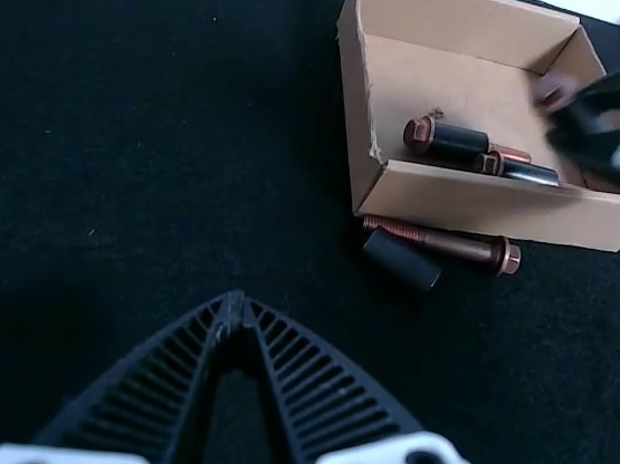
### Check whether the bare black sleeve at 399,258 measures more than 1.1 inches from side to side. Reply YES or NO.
NO.

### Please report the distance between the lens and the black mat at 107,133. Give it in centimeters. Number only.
23.0

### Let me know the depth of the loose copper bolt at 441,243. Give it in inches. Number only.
9.0

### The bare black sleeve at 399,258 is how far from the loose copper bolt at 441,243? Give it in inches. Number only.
1.0

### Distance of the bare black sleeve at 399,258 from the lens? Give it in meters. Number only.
0.215

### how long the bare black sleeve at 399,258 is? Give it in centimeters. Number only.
3.4

